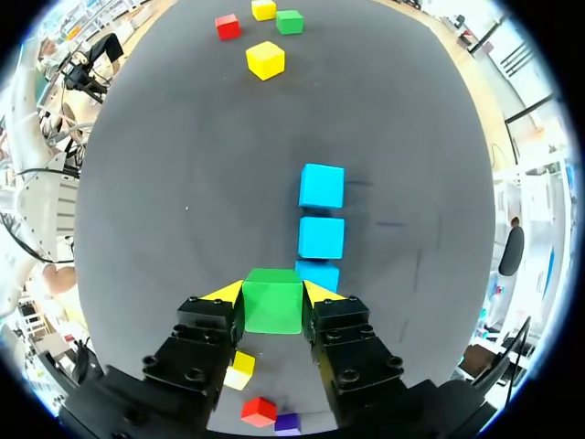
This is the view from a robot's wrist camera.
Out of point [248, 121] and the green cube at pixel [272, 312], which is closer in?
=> green cube at pixel [272, 312]
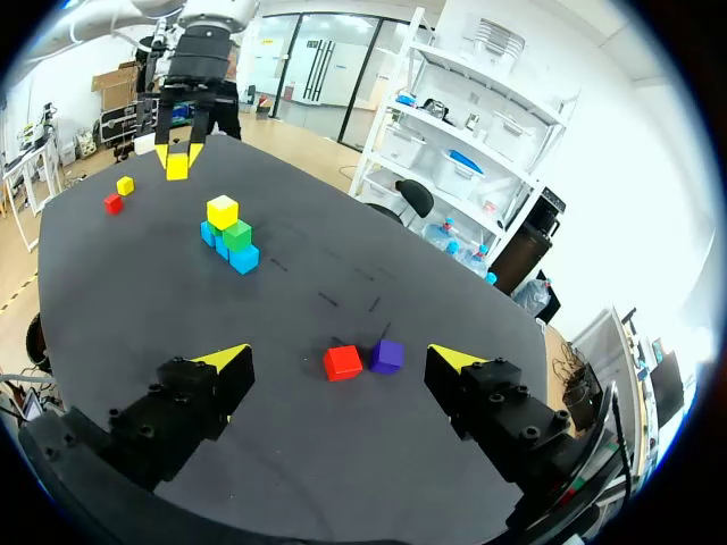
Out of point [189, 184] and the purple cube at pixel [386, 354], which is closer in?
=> purple cube at pixel [386, 354]
